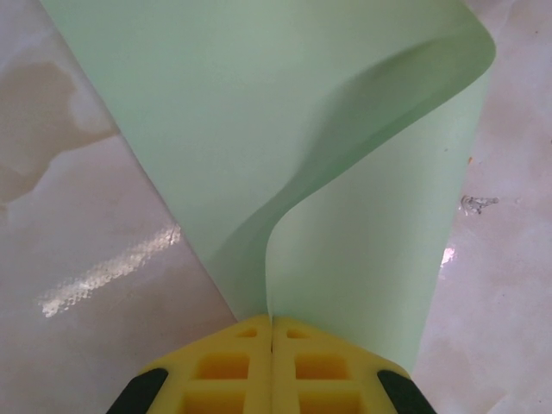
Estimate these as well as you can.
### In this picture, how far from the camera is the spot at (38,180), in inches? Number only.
3.4

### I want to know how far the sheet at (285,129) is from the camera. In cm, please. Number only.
9.3

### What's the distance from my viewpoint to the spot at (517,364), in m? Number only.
0.107

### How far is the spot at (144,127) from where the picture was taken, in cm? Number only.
8.8

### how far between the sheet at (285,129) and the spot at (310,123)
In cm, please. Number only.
0.7

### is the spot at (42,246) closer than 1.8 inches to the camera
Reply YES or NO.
NO

